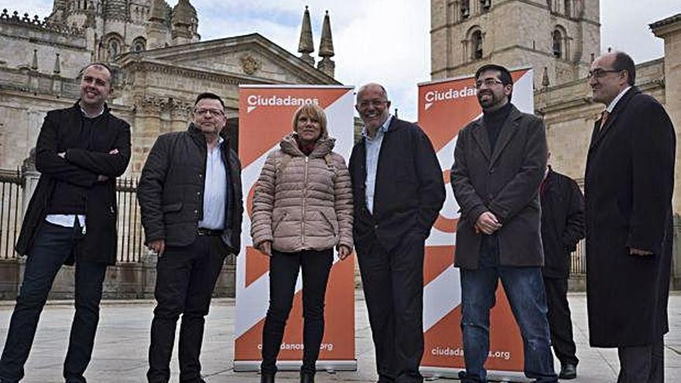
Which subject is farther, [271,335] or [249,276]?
[249,276]

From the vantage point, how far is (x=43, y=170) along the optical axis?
488 cm

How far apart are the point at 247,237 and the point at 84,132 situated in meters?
1.76

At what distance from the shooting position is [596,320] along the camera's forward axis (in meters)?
4.05

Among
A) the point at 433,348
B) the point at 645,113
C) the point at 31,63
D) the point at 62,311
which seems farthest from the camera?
the point at 31,63

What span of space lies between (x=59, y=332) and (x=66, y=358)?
4.98 metres

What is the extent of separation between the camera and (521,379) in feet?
18.6

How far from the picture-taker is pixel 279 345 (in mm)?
5148

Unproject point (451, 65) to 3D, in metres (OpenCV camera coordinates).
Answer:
(7.64, -8.67, 52.44)

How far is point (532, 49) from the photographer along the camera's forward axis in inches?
1944

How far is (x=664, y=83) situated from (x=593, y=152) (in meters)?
28.8

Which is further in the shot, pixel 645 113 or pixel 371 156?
pixel 371 156

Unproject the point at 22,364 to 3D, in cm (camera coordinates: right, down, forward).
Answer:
(-197, 107, 472)

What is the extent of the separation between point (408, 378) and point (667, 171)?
6.71 ft

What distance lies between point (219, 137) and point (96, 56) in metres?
58.4

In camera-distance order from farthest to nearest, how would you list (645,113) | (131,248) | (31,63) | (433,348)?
1. (31,63)
2. (131,248)
3. (433,348)
4. (645,113)

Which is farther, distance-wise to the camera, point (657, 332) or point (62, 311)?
point (62, 311)

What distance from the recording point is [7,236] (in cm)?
1780

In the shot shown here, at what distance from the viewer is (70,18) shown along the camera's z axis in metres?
63.8

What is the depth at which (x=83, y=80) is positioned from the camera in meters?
5.06

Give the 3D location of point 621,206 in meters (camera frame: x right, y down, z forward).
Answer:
(1.48, 0.08, 4.02)

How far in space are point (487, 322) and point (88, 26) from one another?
60068 mm

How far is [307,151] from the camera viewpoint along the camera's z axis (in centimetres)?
529
